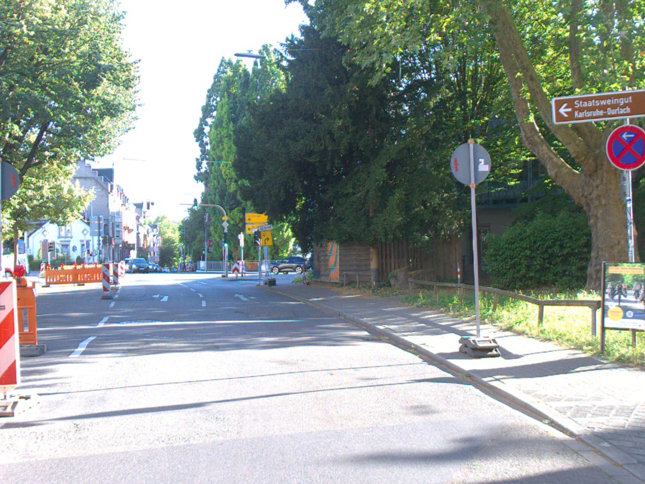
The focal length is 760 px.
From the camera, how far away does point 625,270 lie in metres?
21.4

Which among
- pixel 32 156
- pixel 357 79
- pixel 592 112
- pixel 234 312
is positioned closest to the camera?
pixel 592 112

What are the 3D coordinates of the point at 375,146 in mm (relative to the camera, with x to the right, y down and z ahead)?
(2035, -3512, 29466)

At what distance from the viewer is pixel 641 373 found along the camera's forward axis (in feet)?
29.5

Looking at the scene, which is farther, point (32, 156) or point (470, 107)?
point (32, 156)

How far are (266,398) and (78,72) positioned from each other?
23.6 m

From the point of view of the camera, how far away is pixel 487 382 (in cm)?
885

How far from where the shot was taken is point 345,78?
3003cm

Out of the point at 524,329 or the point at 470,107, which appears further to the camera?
the point at 470,107

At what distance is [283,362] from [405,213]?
1995cm

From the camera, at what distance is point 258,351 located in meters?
11.8

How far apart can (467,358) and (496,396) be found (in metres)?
2.51

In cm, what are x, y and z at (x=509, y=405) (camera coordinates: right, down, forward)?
(176, 147, 723)

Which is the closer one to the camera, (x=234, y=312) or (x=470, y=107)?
(x=234, y=312)

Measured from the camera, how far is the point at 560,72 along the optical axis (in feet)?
91.1

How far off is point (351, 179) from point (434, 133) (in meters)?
4.25

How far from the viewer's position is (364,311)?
748 inches

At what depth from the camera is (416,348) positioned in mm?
12322

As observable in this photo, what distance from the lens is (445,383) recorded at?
8515mm

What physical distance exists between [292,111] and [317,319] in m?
13.8

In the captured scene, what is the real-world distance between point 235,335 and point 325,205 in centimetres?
1957

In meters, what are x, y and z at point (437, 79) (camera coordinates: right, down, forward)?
(4.03, -5.44, 26.95)

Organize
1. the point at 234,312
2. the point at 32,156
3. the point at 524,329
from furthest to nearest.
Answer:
the point at 32,156, the point at 234,312, the point at 524,329
